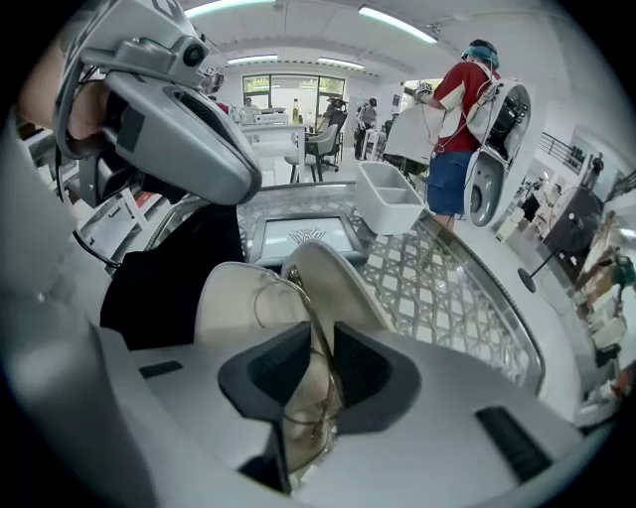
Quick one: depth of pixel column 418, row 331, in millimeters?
150 mm

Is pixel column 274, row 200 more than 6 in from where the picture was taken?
yes

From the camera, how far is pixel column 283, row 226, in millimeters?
233 mm

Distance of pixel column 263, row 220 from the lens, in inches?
9 in

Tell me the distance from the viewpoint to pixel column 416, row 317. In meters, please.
0.16 m

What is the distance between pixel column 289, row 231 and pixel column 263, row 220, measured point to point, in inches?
2 in

